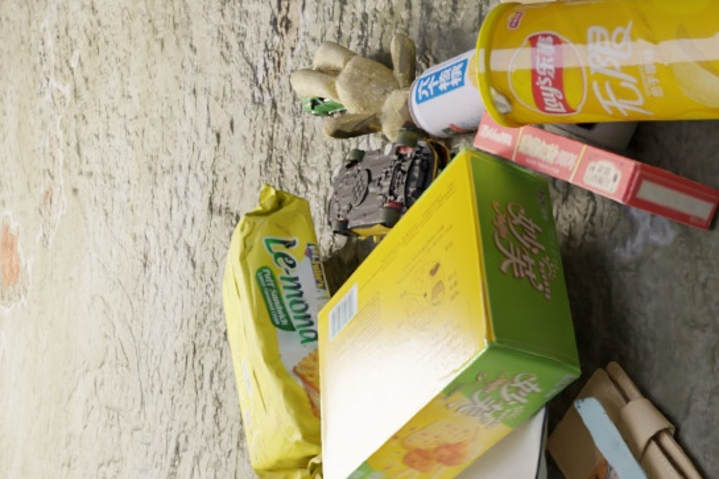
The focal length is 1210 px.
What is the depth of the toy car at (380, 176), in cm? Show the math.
Endpoints: (419, 135), (334, 232)
Physical size ≈ 9.5 cm
Apparent size = sqrt((419 - 334)^2 + (232 - 135)^2) = 129 px
Depth = focal length * physical size / apparent size = 1210 * 9.5 / 129 = 89.1 cm
